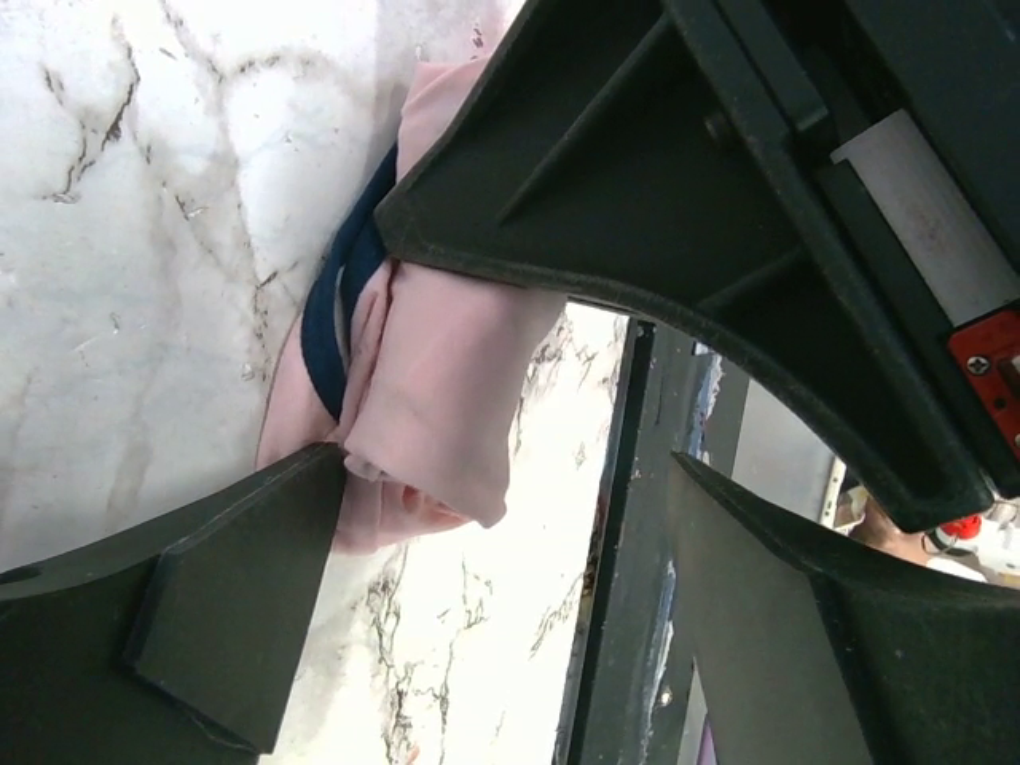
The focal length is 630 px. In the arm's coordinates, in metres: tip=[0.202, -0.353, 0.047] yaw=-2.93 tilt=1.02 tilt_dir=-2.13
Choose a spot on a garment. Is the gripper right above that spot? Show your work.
Garment: pixel (408, 381)
Going straight down, the gripper lands at: (487, 468)
Gap right in the image ≈ -0.022 m
Gap up in the image ≈ 0.025 m
Image right, in the arm's axes = (cos(yaw), sin(yaw)) = (cos(-2.93), sin(-2.93)) = (-0.978, -0.210)
Image up, in the arm's axes = (-sin(yaw), cos(yaw)) = (0.210, -0.978)
Move = gap right × image right + gap up × image up = -0.022 × (-0.978, -0.210) + 0.025 × (0.210, -0.978) = (0.027, -0.020) m
New position = tip + move = (0.202, -0.353) + (0.027, -0.020) = (0.229, -0.373) m
Distance to move = √(0.027² + (-0.020)²) = 0.034 m
Lined up (within 0.02 m)? 0.034 ≥ 0.02, so no
